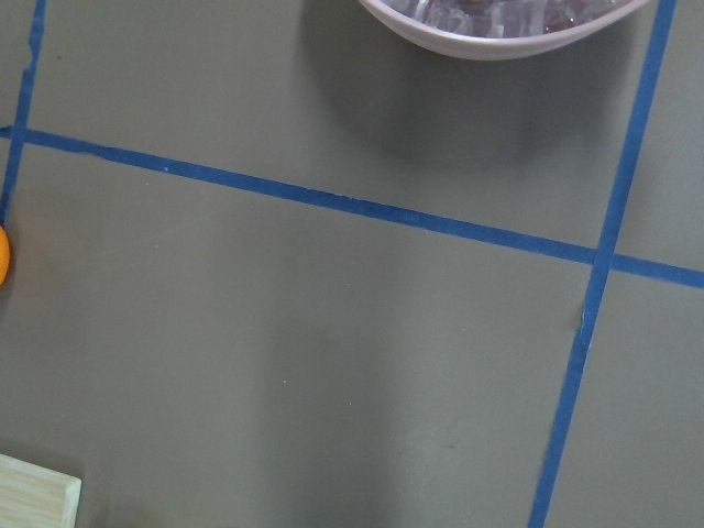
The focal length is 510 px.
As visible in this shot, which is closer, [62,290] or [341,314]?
[341,314]

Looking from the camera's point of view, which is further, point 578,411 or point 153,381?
point 153,381

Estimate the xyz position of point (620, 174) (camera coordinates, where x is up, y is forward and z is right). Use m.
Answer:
(0.053, 0.308, 0.162)

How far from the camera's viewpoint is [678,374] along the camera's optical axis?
308 millimetres

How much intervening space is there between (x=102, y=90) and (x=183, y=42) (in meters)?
0.066

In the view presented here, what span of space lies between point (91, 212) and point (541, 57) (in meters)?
0.313

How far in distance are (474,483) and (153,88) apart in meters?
0.336

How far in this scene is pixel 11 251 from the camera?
36.3 centimetres

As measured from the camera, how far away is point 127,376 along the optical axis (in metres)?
0.355

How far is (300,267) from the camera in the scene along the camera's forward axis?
0.336 metres

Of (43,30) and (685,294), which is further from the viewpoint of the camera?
(43,30)

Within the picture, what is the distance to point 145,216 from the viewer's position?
0.348m

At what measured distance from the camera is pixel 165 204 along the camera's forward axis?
1.136ft

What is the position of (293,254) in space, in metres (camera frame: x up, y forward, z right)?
(0.005, 0.336, -0.040)

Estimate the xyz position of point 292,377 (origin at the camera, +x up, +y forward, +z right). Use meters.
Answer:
(-0.077, 0.340, -0.041)

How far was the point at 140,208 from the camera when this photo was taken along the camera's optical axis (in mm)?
349

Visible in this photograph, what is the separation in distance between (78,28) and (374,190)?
0.234m

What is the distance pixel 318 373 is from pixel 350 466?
65mm

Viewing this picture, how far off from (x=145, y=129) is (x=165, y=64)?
45 mm

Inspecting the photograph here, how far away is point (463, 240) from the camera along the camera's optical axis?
321 mm

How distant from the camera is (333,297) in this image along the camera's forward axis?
0.334 m
